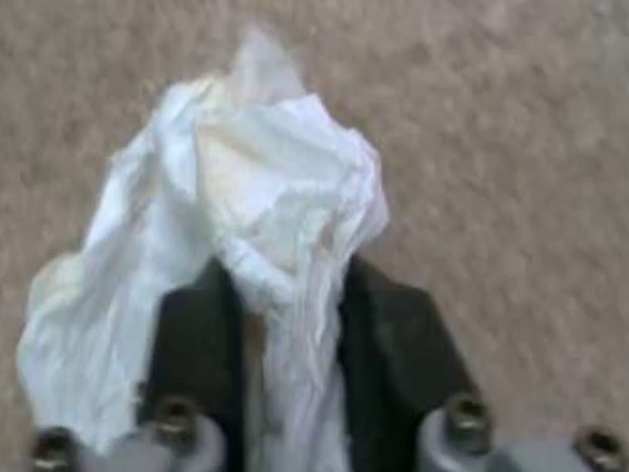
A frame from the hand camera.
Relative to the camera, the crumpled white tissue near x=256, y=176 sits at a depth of 4.9 inches.
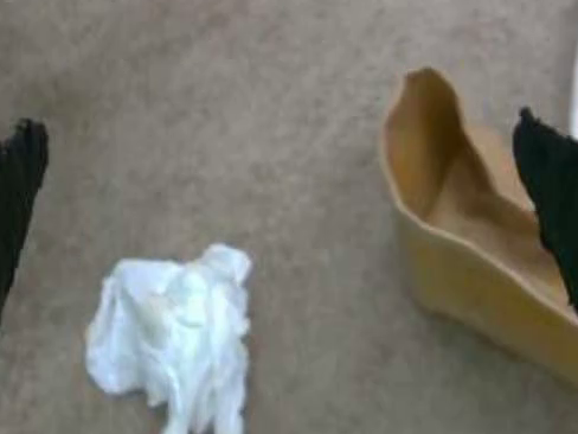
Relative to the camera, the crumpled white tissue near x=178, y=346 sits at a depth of 11.9 inches.
